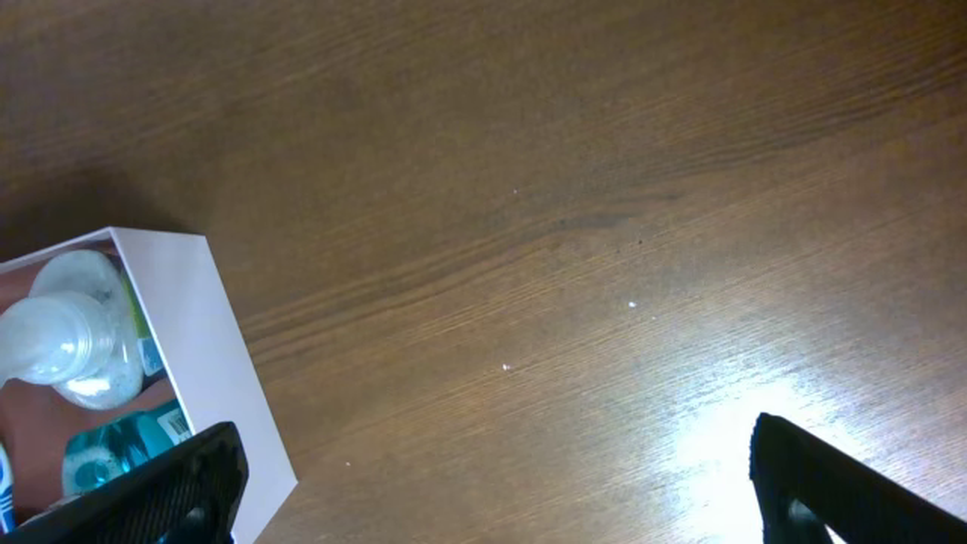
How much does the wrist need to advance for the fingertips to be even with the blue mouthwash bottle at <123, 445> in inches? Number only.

4.3

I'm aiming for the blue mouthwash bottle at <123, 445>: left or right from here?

left

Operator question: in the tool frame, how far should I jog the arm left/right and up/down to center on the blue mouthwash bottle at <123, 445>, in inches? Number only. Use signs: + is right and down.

[-6.9, 4.2]

